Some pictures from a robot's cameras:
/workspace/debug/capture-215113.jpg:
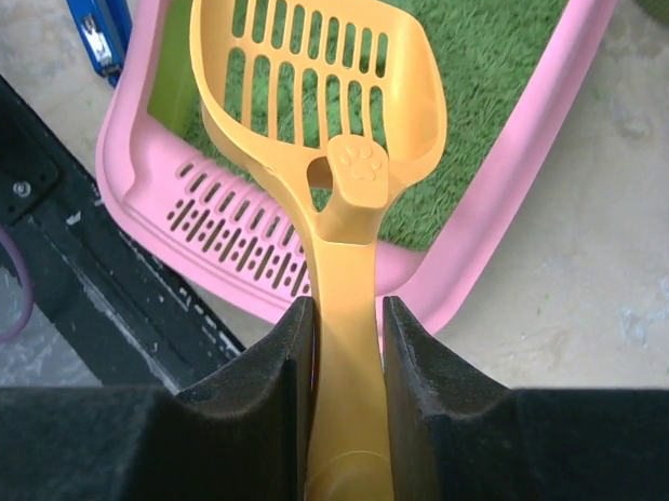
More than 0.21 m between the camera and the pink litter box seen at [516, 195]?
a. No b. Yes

b

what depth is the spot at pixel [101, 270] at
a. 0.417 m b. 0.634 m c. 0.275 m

a

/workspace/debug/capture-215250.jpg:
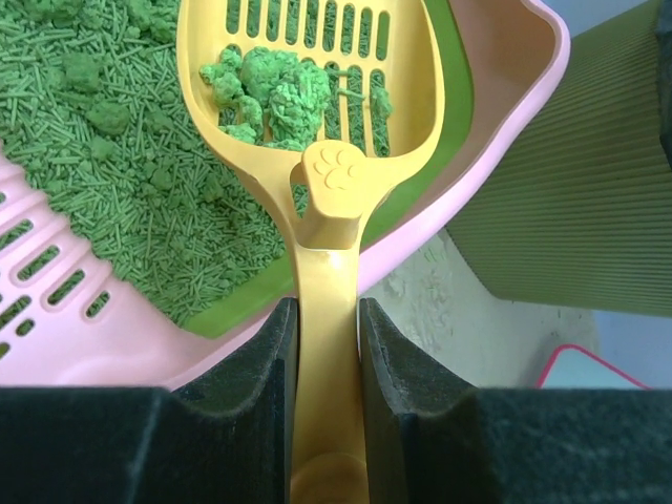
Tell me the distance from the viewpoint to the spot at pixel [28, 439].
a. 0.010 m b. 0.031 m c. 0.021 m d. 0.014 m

b

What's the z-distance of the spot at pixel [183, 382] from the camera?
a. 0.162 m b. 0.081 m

a

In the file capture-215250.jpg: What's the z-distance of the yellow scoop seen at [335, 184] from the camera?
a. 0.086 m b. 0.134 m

b

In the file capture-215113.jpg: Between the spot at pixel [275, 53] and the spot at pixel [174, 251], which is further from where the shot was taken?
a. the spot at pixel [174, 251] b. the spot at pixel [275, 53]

a

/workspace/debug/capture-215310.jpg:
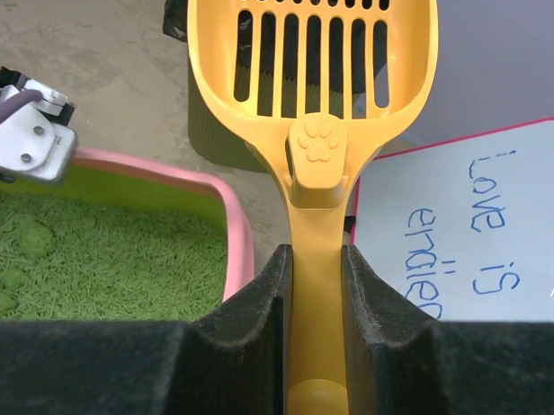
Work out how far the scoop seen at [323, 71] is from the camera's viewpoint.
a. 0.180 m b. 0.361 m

a

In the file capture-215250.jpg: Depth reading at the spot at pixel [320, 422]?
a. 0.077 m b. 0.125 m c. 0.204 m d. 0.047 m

b

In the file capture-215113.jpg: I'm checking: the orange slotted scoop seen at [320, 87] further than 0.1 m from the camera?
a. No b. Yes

b

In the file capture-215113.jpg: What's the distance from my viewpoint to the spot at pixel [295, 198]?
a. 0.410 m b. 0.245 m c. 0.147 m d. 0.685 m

c

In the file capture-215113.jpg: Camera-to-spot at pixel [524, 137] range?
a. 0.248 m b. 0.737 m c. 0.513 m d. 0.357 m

a

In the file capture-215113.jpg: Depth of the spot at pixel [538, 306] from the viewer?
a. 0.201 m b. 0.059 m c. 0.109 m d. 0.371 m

d

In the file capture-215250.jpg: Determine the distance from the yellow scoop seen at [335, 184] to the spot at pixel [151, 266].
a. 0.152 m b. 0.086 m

a

